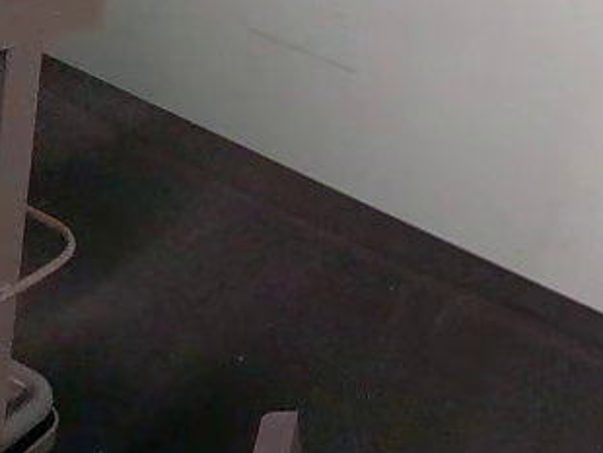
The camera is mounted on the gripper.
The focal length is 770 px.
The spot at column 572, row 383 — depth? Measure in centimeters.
35.3 cm.

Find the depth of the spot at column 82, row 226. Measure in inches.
14.7 in.

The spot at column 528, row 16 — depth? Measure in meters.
0.638 m.

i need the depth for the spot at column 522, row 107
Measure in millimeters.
676 mm.

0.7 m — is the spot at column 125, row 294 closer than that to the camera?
Yes.

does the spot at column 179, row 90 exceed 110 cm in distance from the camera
No.

